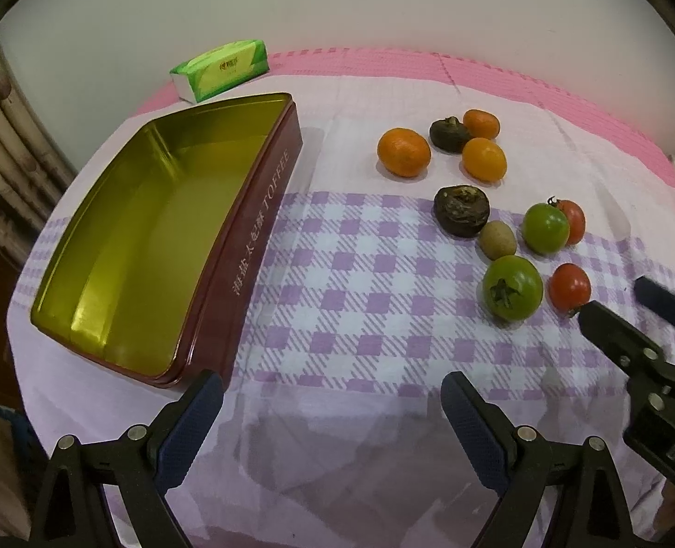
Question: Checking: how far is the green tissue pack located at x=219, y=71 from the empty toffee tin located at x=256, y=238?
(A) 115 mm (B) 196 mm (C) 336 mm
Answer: C

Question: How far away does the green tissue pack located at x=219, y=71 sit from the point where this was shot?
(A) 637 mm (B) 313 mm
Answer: B

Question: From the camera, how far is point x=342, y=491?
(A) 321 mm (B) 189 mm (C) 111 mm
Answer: C

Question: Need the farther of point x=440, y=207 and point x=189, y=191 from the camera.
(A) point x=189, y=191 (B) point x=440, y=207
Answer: A

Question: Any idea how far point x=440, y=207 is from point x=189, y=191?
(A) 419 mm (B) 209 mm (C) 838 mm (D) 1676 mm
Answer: B

